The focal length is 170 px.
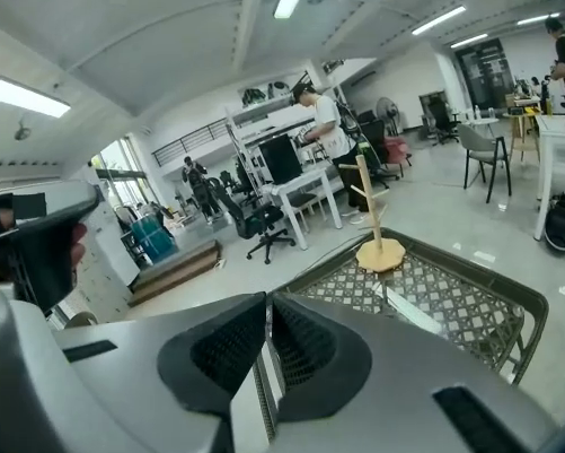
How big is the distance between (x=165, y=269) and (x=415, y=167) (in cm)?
474.4

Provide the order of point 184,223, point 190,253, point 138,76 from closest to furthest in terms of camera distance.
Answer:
point 138,76 < point 190,253 < point 184,223

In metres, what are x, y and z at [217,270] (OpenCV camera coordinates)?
(-0.900, 0.622, 2.247)

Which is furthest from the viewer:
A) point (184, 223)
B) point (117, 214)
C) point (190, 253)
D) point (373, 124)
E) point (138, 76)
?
point (184, 223)

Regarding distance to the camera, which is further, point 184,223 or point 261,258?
point 184,223

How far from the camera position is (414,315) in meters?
0.336

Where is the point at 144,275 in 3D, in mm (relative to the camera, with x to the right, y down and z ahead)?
(-2546, 959, 2602)

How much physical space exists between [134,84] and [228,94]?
6.726 metres

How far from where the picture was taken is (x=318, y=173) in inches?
68.55

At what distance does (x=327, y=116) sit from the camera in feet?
4.743

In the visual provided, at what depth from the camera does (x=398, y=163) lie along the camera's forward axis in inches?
97.76

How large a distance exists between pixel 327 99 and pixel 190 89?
2.338 meters

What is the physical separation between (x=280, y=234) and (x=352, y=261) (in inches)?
68.06

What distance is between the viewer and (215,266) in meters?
2.364

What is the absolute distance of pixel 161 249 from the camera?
332.3cm

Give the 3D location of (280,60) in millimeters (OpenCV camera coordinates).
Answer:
(1, -3165, 2420)

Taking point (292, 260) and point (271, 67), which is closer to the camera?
point (292, 260)

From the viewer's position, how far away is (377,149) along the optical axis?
2396 mm

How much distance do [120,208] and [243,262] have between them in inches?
151.06

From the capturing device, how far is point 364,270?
53.7 centimetres

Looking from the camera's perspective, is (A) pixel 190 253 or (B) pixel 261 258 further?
(A) pixel 190 253

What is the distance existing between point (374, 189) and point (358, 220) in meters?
0.873

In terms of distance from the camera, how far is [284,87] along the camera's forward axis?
2296 millimetres
